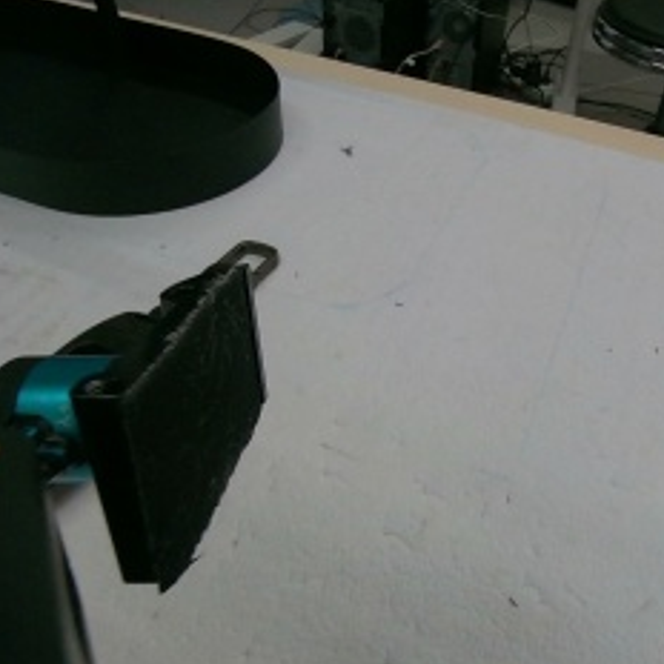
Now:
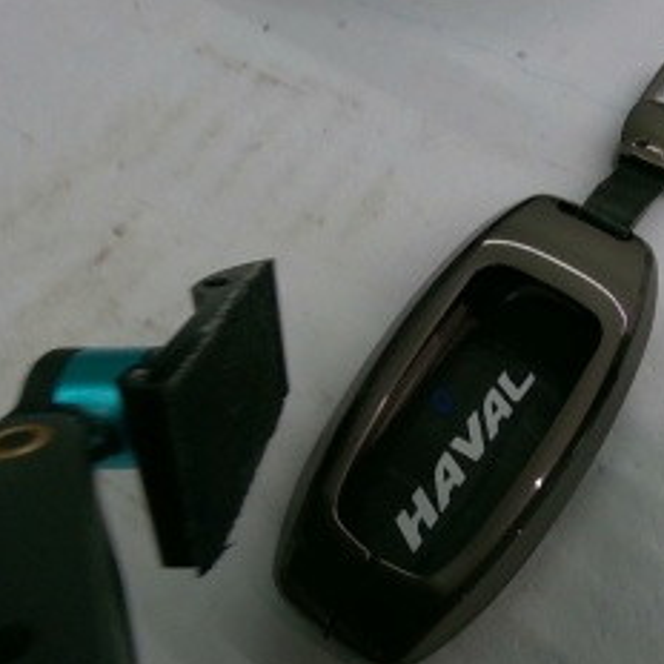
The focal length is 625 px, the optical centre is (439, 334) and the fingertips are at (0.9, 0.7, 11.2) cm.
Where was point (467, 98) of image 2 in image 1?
[123, 272]
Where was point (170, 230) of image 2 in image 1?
out of view
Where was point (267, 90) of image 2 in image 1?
out of view
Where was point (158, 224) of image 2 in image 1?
out of view
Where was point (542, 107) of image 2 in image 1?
[167, 272]
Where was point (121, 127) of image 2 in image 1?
out of view
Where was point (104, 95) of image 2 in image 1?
out of view
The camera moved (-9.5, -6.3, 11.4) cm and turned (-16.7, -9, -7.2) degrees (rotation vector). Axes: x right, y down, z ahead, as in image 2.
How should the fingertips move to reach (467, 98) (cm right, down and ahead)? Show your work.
In image 1: (123, 272)
Lens distortion: small
Corrected for the turn = (123, 272) rotated by (16.7, 9, 7.2) degrees = (240, 53)
Shift in x = 240 - 467 = -227 px
Pixels from centre = 240 - 439 = -199 px
Depth = (focal length * move right - pixels from centre * move ahead) / shift = (625 * (-9.5) - (-199) * 11.4) / (-227) = (-5937.5 - (-2268.6)) / (-227) = -3668.9 / (-227) = 16.2 cm
Right of the camera = (x - centre x) * depth / focal length = (467 - 439) * 16.2 / 625 = 0.7 cm
Down from the camera = (y - centre y) * depth / focal length = (98 - 334) * 16.2 / 625 = -6.1 cm
From the fingertips = (right, down, depth) - fingertips = (0.7, -6.1, 16.2) - (0.9, 0.7, 11.2) = (-0.2, -6.8, 5.0) cm
Between the fingers? no
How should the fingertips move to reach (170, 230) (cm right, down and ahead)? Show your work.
In image 1: out of view, so can't triangulate
Depth by eye ≈ 13.7 cm
Right of the camera = (x - centre x) * depth / focal length = (170 - 439) * 13.7 / 625 = -5.9 cm
Down from the camera = (y - centre y) * depth / focal length = (230 - 334) * 13.7 / 625 = -2.3 cm
From the fingertips = (right, down, depth) - fingertips = (-5.9, -2.3, 13.7) - (0.9, 0.7, 11.2) = (-6.8, -3.0, 2.5) cm
Between the fingers? no
